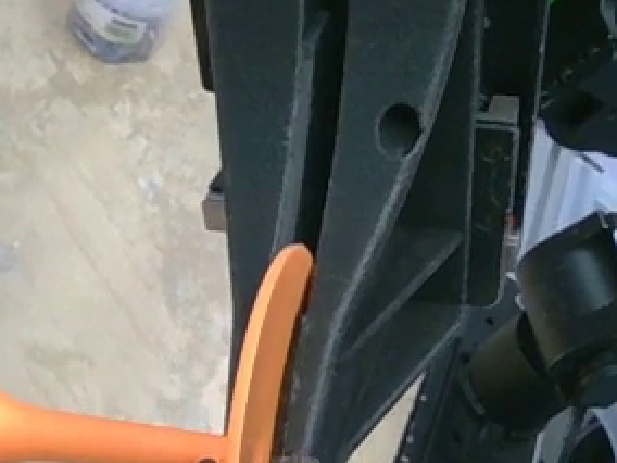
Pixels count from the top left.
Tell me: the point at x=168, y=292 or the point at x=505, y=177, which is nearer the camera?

The point at x=505, y=177

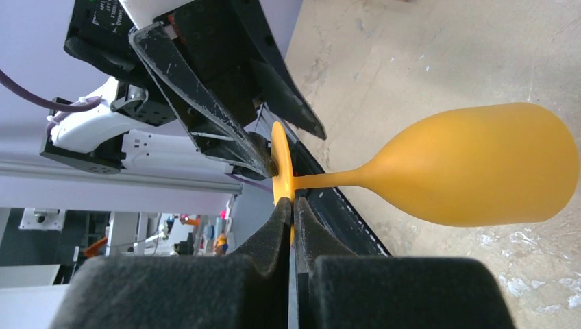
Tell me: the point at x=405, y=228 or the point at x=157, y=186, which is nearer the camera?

The point at x=405, y=228

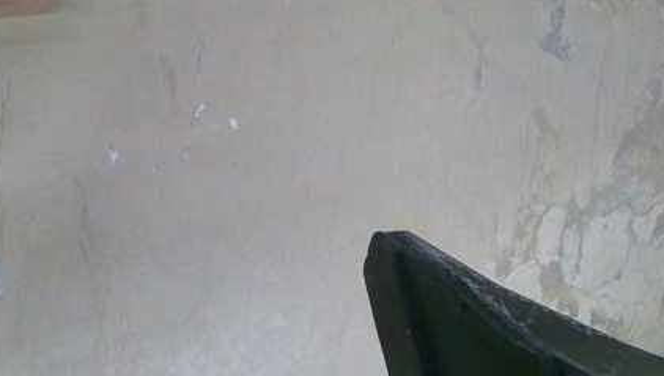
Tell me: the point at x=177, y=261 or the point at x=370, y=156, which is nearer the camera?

The point at x=177, y=261

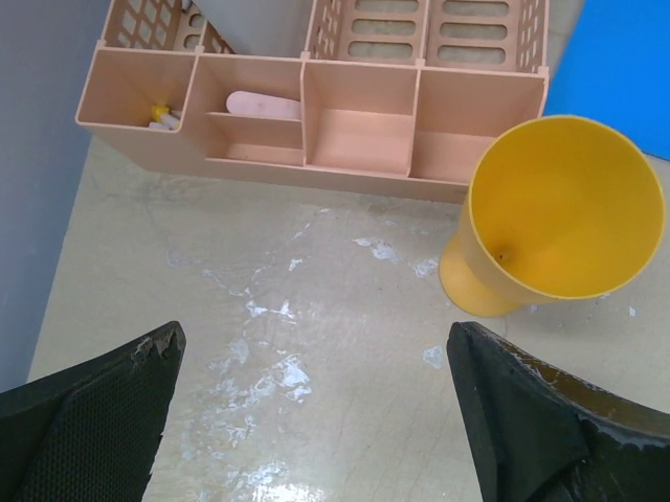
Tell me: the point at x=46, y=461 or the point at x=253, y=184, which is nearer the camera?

The point at x=46, y=461

